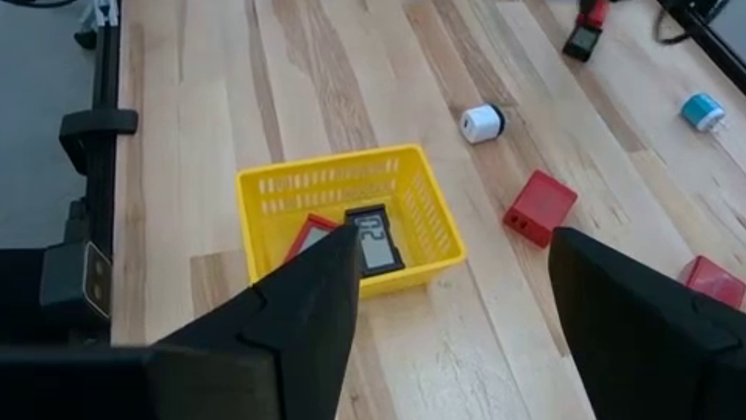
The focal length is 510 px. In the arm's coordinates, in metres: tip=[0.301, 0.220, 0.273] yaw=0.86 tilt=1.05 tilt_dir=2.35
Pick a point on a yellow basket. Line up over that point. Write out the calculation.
Yellow basket: pixel (323, 186)
Where the gripper would land: below the picture
Offset right in the picture ~ -0.051 m
Offset up in the picture ~ 0.197 m
Picture right, in the arm's axes = (cos(yaw), sin(yaw)) = (cos(0.86), sin(0.86)) = (0.652, 0.758)
Picture up, in the arm's axes = (-sin(yaw), cos(yaw)) = (-0.758, 0.652)
Move = offset right * picture right + offset up * picture up = -0.051 * (0.652, 0.758) + 0.197 * (-0.758, 0.652) = (-0.183, 0.090) m
New position = tip + move = (0.301, 0.220) + (-0.183, 0.090) = (0.118, 0.310) m
Distance to move = sqrt((-0.183)**2 + 0.090**2) = 0.204 m
Already lined up (within 0.02 m)? 0.204 >= 0.02, so no
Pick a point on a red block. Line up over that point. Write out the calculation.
Red block: pixel (536, 214)
Where the gripper would land: below the picture
Offset right in the picture ~ 0.134 m
Offset up in the picture ~ 0.189 m
Picture right, in the arm's axes = (cos(yaw), sin(yaw)) = (cos(0.86), sin(0.86)) = (0.652, 0.758)
Picture up, in the arm's axes = (-sin(yaw), cos(yaw)) = (-0.758, 0.652)
Move = offset right * picture right + offset up * picture up = 0.134 * (0.652, 0.758) + 0.189 * (-0.758, 0.652) = (-0.056, 0.225) m
New position = tip + move = (0.301, 0.220) + (-0.056, 0.225) = (0.245, 0.445) m
Distance to move = sqrt((-0.056)**2 + 0.225**2) = 0.232 m
Already lined up (within 0.02 m)? 0.232 >= 0.02, so no
